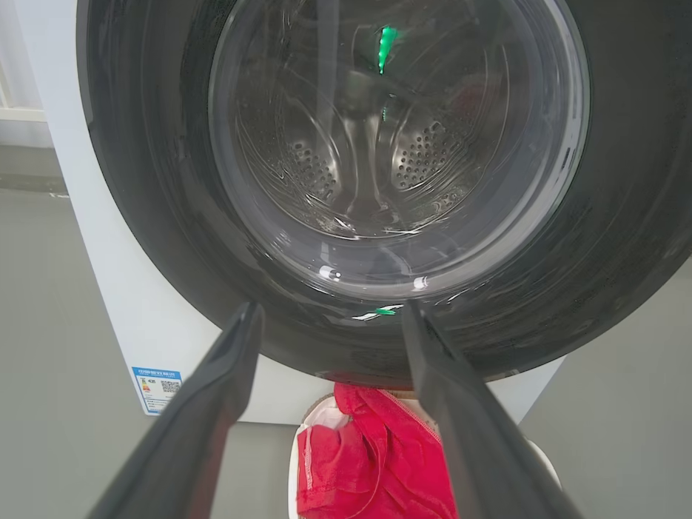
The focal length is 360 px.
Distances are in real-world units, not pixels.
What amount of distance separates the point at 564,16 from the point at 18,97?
49.46 inches

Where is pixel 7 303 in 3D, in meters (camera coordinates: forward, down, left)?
(0.735, 0.097, 0.733)

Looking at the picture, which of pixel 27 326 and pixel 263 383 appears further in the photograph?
pixel 27 326

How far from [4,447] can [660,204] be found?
0.876 metres

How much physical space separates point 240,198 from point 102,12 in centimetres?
18.6

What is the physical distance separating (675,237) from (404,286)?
235 mm

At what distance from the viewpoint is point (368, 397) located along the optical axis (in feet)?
1.546

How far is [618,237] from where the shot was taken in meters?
0.319

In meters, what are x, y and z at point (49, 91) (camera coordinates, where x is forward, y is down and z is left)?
(0.297, -0.149, 0.261)

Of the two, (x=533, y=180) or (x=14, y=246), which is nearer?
(x=533, y=180)

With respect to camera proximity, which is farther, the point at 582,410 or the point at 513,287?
the point at 582,410

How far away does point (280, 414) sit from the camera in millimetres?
559

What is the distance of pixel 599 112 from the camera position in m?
0.294

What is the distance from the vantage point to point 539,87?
12.63 inches

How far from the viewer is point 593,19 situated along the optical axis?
26.2 cm

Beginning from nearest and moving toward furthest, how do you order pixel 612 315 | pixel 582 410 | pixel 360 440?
pixel 612 315 → pixel 360 440 → pixel 582 410

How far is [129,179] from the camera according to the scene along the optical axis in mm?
315

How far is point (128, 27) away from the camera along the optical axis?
255 millimetres

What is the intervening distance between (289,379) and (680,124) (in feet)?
1.608

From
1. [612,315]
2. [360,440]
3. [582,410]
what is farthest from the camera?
[582,410]

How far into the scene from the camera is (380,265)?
0.422 m

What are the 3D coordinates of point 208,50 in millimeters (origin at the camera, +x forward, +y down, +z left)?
(288, -172, 114)

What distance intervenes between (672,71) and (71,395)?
877 mm
